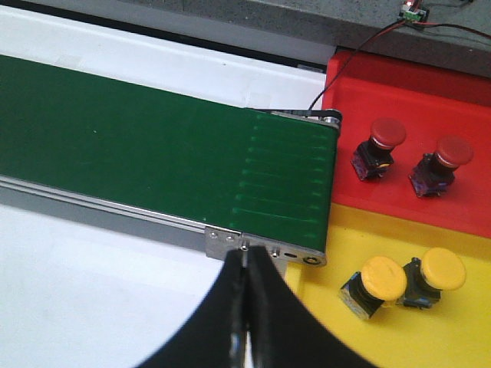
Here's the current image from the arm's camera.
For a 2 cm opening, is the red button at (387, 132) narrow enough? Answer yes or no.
No

